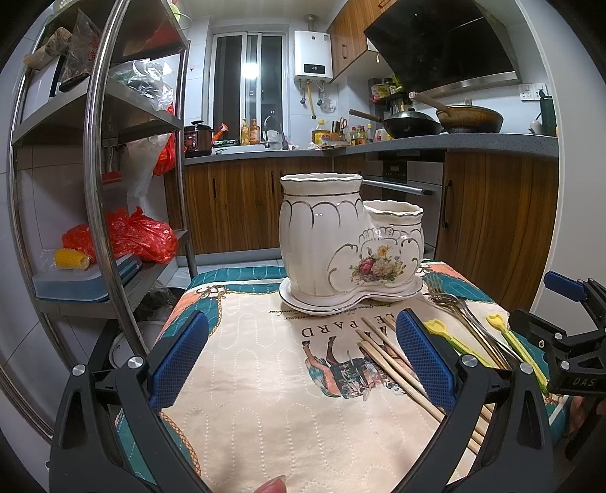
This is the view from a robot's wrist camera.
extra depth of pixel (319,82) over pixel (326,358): 161 cm.
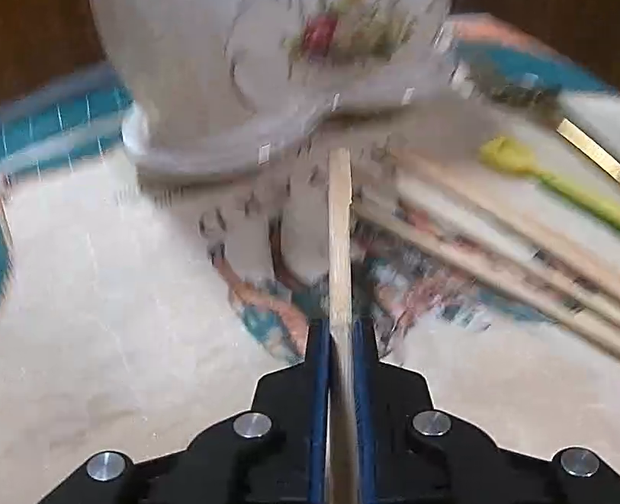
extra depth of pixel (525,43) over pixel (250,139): 12 cm.
